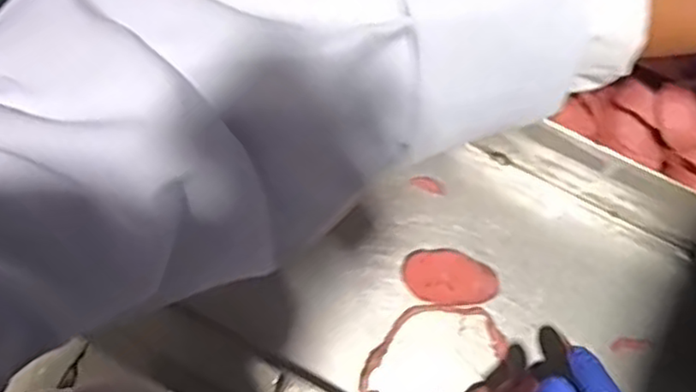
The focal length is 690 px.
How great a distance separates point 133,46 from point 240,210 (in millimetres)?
76

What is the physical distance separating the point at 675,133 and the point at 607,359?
14.3 centimetres

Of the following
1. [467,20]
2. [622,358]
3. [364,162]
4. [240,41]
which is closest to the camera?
[240,41]

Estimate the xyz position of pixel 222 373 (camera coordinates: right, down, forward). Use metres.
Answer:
(-0.095, 0.134, 0.511)

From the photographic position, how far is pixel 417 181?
460mm

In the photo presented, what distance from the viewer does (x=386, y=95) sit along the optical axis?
9.88 inches

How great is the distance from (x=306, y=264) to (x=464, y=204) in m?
0.111

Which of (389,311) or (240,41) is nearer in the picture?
(240,41)

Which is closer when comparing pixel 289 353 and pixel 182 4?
pixel 182 4

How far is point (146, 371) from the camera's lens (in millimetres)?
505

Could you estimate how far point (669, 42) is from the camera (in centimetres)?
27.9

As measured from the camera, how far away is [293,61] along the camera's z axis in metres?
0.220

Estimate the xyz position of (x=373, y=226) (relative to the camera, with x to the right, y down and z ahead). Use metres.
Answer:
(0.017, 0.020, 0.450)

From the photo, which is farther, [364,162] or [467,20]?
[364,162]

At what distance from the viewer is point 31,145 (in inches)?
7.34

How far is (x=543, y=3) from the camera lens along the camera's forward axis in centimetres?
24.2

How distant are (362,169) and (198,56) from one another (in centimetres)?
8.7

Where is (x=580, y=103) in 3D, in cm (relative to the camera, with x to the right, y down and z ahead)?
(14.0, -5.6, 42.2)

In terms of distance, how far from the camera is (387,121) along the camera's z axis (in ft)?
0.856

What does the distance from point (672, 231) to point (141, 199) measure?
1.181 feet

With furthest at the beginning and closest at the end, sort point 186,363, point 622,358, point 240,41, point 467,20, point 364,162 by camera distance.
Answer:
point 186,363 → point 622,358 → point 364,162 → point 467,20 → point 240,41

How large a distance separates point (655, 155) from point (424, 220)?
142mm

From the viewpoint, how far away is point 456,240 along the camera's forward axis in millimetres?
450
